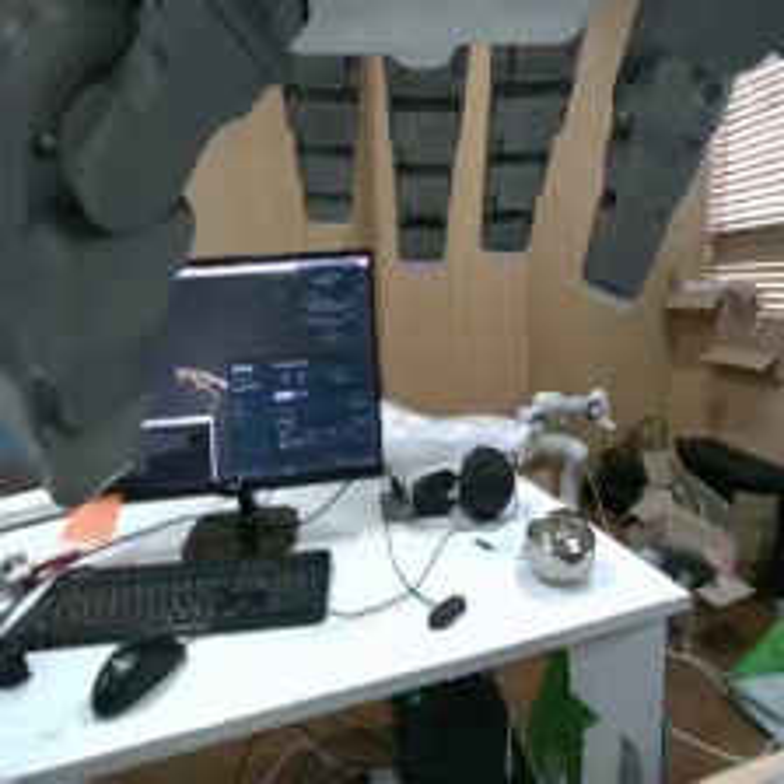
**To focus on the monitor instead of the mouse, should a photographer set the lens nearer or farther?**
Farther

**If someone looked at this image through the back of the sheet, on which side of the mouse would they see the monitor, right or left?**
Left

**In 'the mouse is ___ the camera than the monitor', which phrase, closer to or farther from, would make the sentence right?**
Closer to

**Sliding the mouse toward the monitor? Push it right or left, as the camera sees it?**
Right

